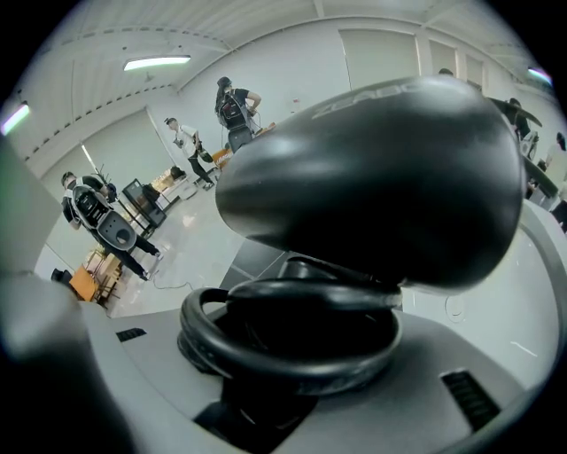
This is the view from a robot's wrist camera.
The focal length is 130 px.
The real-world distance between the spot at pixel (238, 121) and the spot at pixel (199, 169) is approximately 5 feet.
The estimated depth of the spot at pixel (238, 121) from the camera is 5 feet.
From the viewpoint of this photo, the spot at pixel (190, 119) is 9 feet away.
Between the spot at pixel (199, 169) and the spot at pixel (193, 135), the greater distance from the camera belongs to the spot at pixel (199, 169).
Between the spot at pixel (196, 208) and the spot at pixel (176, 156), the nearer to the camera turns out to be the spot at pixel (196, 208).
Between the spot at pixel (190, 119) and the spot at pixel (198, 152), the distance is 5 feet.
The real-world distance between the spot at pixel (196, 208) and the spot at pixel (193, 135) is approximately 5 feet.
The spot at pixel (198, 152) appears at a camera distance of 8 feet.
